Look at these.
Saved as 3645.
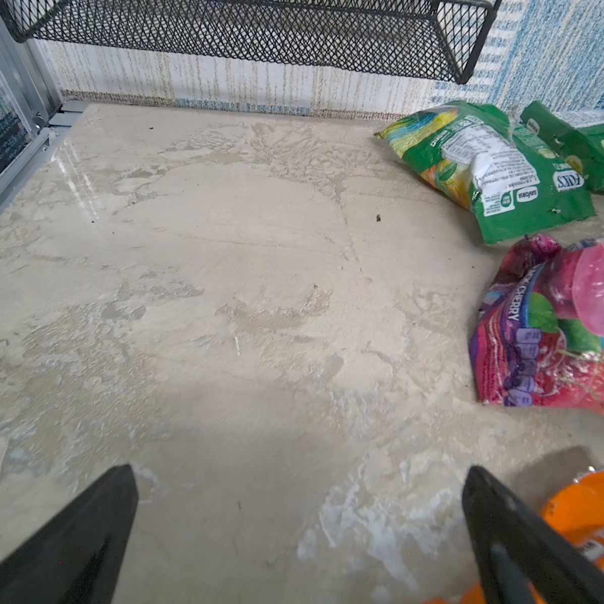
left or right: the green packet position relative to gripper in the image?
Right.
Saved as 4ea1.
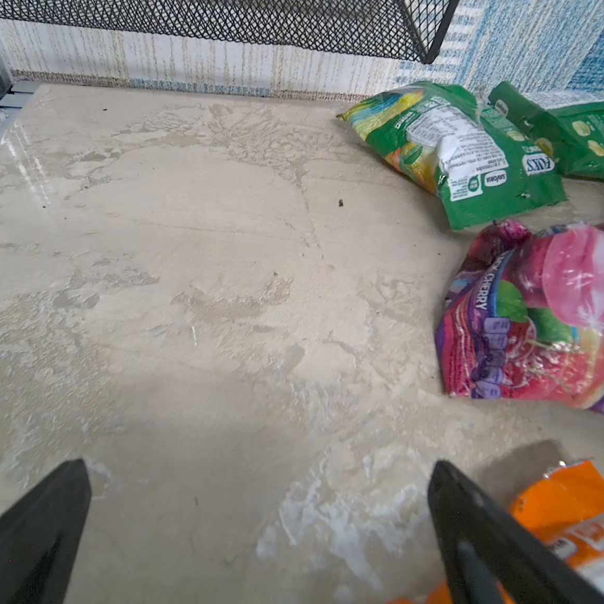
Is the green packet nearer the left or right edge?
Right.
